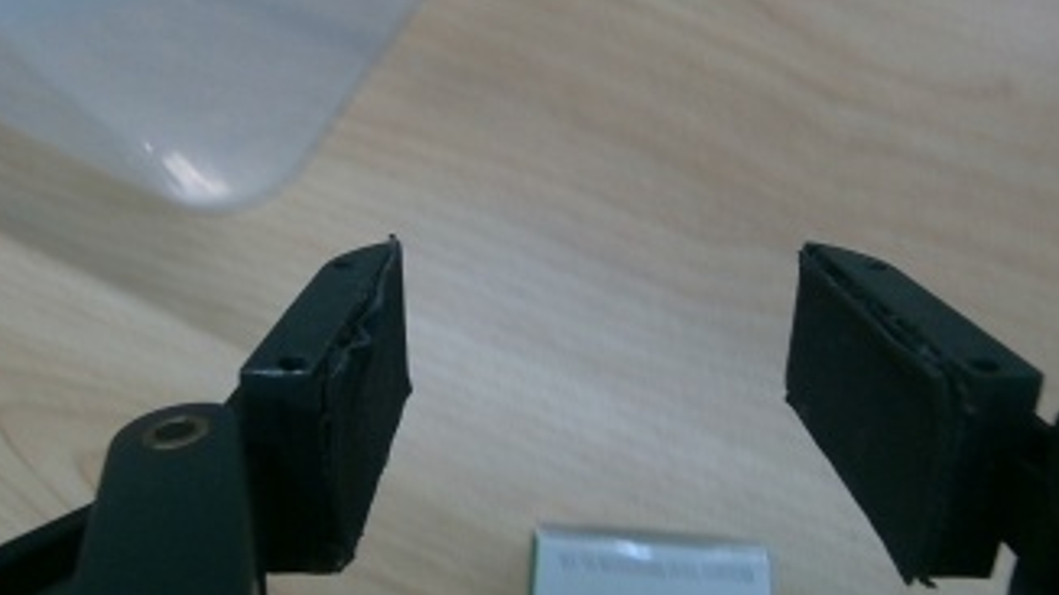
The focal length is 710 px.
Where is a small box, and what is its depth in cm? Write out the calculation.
Location: (622, 583)
Endpoints: (534, 581), (771, 581)
Apparent size = 771 - 534 = 237 px
Real size ≈ 4.4 cm
Depth = focal length · real size / apparent size = 710 · 4.4 / 237 = 13.2 cm
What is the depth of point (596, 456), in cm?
18.3
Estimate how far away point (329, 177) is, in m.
0.216
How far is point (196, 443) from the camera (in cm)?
6.4
